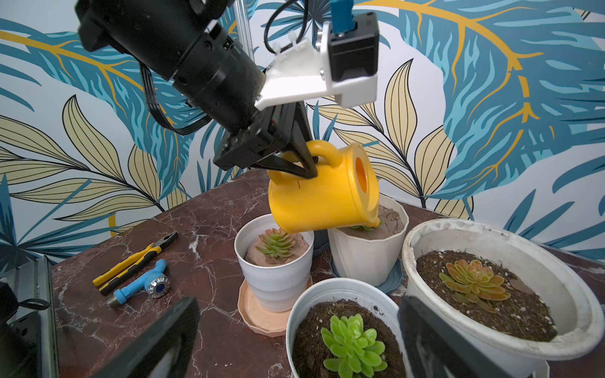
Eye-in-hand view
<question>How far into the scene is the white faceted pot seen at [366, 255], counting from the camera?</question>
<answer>Roughly 12.9 inches.</answer>
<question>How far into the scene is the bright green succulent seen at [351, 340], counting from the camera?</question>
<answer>Roughly 8.2 inches.</answer>
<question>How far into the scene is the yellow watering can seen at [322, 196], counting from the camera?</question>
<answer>Roughly 9.5 inches.</answer>
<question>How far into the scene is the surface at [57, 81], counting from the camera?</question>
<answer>Roughly 19.1 inches.</answer>
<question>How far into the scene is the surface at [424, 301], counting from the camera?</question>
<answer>Roughly 9.0 inches.</answer>
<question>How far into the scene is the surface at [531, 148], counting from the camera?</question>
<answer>Roughly 16.7 inches.</answer>
